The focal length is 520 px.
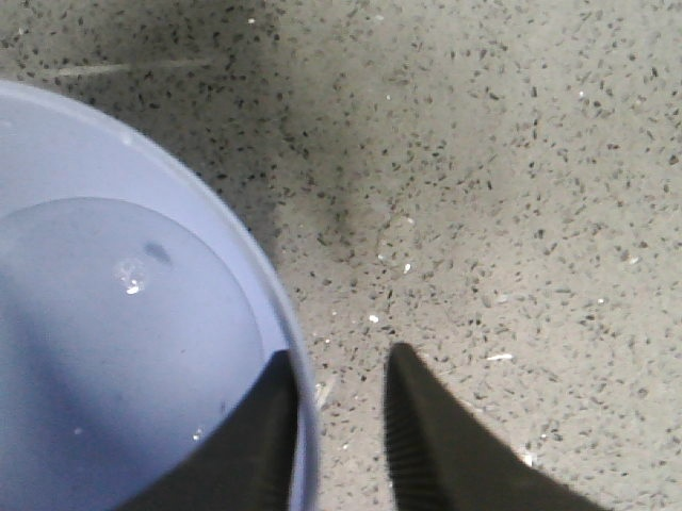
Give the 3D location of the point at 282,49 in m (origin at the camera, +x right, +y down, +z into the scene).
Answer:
(-0.020, -0.064, 0.172)

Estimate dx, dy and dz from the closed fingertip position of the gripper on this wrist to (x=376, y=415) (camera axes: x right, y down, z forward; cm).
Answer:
(1.0, 2.5, 5.7)

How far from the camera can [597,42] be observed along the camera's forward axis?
6.69 inches

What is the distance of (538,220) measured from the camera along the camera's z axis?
171 millimetres

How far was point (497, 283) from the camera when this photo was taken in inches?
6.76

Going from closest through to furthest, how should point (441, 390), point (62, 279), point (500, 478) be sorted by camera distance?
point (500, 478)
point (441, 390)
point (62, 279)

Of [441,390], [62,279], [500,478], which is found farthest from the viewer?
[62,279]

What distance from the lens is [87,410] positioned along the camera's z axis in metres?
0.17

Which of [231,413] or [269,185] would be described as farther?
[269,185]

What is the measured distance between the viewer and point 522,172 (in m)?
0.17

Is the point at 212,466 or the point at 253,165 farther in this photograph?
the point at 253,165

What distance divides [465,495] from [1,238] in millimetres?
157

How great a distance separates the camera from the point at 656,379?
171mm

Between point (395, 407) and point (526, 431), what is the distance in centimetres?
9.4

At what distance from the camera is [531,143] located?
17.1cm

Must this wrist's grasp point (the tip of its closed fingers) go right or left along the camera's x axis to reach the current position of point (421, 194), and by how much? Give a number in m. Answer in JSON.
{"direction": "right", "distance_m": 0.024}

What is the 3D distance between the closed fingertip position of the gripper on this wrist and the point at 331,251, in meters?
0.06

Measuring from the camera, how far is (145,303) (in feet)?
0.54

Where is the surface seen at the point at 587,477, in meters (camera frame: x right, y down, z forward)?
(0.079, 0.076, 0.172)

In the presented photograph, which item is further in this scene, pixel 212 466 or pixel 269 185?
pixel 269 185

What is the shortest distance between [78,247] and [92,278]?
1.0 centimetres

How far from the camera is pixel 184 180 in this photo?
14.5cm

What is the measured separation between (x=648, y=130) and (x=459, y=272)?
0.248 ft

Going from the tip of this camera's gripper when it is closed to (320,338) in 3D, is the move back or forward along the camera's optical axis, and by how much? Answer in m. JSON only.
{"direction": "forward", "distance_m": 0.057}

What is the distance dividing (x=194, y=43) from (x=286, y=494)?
0.470 feet

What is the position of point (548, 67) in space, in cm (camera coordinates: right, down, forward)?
(6.6, -5.7, 17.0)
